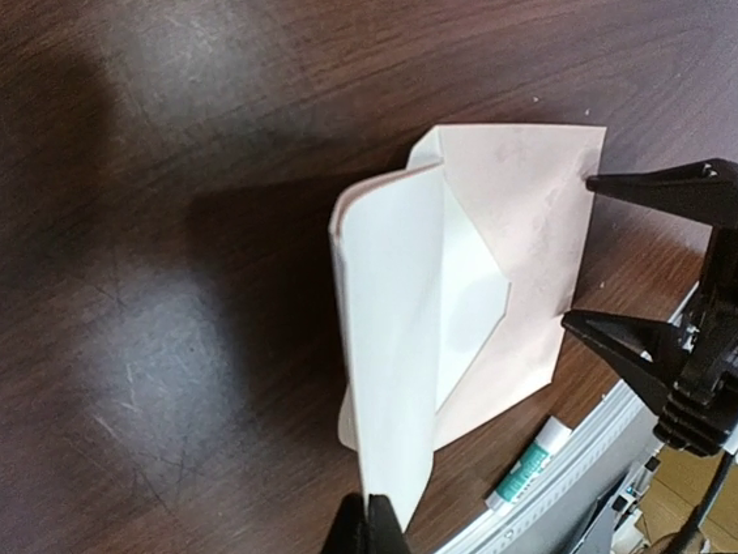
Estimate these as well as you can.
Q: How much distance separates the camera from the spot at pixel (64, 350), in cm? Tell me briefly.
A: Roughly 10.3 centimetres from the viewpoint.
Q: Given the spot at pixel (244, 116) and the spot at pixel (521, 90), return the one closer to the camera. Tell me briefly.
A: The spot at pixel (244, 116) is nearer.
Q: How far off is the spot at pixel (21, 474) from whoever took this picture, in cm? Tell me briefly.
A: Looks like 10.6 centimetres.
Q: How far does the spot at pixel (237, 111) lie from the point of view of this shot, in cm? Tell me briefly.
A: That's 10.6 centimetres.
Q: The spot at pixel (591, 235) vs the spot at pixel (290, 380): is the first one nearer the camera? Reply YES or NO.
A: NO
